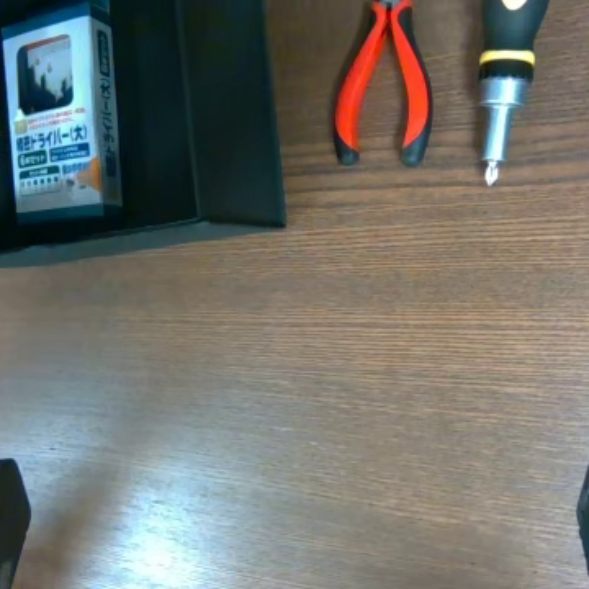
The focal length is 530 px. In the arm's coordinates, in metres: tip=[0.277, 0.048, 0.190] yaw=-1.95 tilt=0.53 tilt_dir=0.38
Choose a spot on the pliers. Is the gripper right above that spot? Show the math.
Pliers: at (352, 97)
Where the gripper would land: (452, 339)
Offset right in the image ≈ -0.053 m
Offset up in the image ≈ 0.128 m
Image right, in the arm's axes = (cos(yaw), sin(yaw)) = (cos(-1.95), sin(-1.95)) = (-0.370, -0.929)
Image up, in the arm's axes = (-sin(yaw), cos(yaw)) = (0.929, -0.370)
Move = offset right × image right + offset up × image up = -0.053 × (-0.370, -0.929) + 0.128 × (0.929, -0.370) = (0.139, 0.002) m
Target = tip + move = (0.277, 0.048) + (0.139, 0.002) = (0.416, 0.050) m
Distance to move = √(0.139² + 0.002²) = 0.139 m
Lined up (within 0.02 m)? 0.139 ≥ 0.02, so no
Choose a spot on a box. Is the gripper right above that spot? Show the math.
Box: at (58, 56)
Where the gripper would land: (452, 339)
Offset right in the image ≈ -0.246 m
Offset up in the image ≈ 0.171 m
Image right, in the arm's axes = (cos(yaw), sin(yaw)) = (cos(-1.95), sin(-1.95)) = (-0.370, -0.929)
Image up, in the arm's axes = (-sin(yaw), cos(yaw)) = (0.929, -0.370)
Move = offset right × image right + offset up × image up = -0.246 × (-0.370, -0.929) + 0.171 × (0.929, -0.370) = (0.250, 0.165) m
Target = tip + move = (0.277, 0.048) + (0.250, 0.165) = (0.527, 0.213) m
Distance to move = √(0.250² + 0.165²) = 0.300 m
Lined up (within 0.02 m)? 0.300 ≥ 0.02, so no
